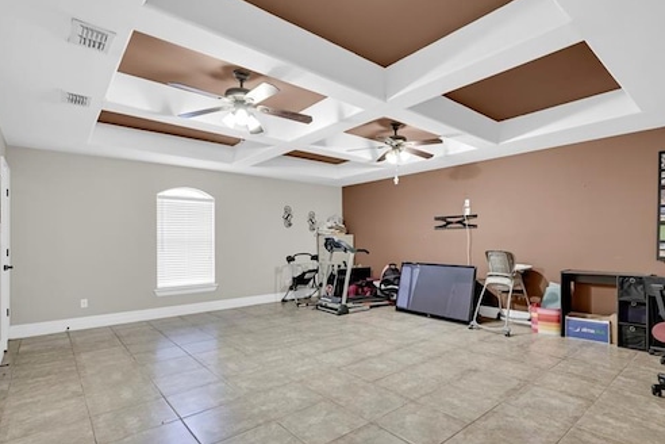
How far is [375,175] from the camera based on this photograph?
7617 mm

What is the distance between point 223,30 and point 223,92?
5.47 feet

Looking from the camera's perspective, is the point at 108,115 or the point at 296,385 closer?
the point at 296,385

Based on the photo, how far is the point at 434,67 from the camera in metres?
3.15

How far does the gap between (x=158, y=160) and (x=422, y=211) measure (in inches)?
187

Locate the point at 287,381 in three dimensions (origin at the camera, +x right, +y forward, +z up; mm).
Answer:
(-413, 3383, -1484)

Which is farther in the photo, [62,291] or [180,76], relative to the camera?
[62,291]

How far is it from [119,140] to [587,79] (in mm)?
5867

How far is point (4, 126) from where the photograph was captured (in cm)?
450

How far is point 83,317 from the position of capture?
567cm

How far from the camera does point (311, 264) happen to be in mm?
8216

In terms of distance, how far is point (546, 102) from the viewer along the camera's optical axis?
4.38 m

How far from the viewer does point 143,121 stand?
5183 mm

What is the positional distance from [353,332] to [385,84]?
10.7 ft

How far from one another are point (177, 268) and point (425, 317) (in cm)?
439

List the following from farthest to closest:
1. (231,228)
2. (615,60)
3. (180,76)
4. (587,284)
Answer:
(231,228)
(587,284)
(180,76)
(615,60)

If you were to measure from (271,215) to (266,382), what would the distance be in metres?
4.71

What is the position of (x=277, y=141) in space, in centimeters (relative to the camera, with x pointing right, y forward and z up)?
(-76, 531, 113)

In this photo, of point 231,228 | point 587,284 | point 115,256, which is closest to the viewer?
point 587,284

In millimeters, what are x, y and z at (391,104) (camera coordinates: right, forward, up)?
(590, 3649, 1145)

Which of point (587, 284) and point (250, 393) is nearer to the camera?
point (250, 393)

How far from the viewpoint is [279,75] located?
3.15 meters

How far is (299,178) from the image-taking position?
309 inches
